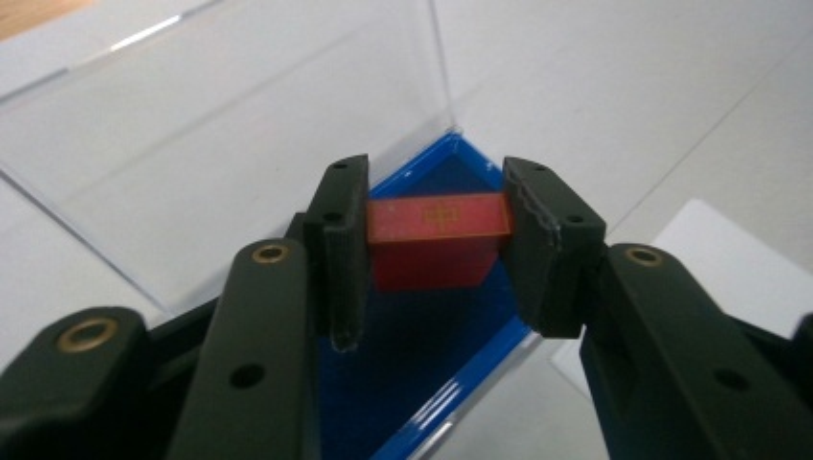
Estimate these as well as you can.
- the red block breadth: 3.2 cm
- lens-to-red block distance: 9.3 cm
